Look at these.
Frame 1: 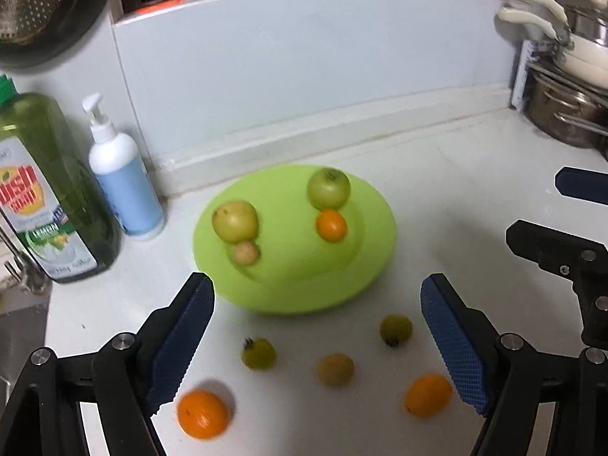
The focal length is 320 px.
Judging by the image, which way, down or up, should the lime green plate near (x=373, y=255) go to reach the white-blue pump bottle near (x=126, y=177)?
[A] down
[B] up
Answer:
B
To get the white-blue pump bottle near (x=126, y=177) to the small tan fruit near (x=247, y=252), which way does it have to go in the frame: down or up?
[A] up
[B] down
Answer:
B
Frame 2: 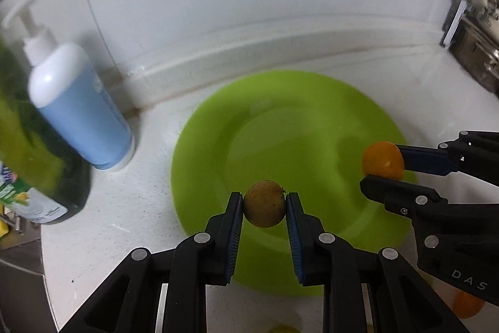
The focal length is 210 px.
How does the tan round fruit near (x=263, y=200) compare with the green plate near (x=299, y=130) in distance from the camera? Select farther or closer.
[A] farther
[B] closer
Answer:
B
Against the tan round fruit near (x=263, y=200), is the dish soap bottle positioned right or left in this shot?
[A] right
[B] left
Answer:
B
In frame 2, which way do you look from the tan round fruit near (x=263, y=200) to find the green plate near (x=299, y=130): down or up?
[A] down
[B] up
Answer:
B
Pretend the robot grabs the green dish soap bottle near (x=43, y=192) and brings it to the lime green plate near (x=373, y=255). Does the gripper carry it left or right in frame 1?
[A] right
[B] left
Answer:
A
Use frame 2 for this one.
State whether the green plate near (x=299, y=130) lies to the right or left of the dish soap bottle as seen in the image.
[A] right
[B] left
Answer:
A
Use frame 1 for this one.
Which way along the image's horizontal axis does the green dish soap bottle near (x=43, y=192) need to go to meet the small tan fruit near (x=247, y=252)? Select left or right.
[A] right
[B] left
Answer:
A
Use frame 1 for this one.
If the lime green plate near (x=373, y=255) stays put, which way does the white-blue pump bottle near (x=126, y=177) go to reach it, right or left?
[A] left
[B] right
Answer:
B
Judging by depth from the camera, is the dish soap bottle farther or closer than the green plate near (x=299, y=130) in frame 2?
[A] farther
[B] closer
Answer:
B
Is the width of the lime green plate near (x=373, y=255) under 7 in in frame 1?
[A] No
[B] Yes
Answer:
A
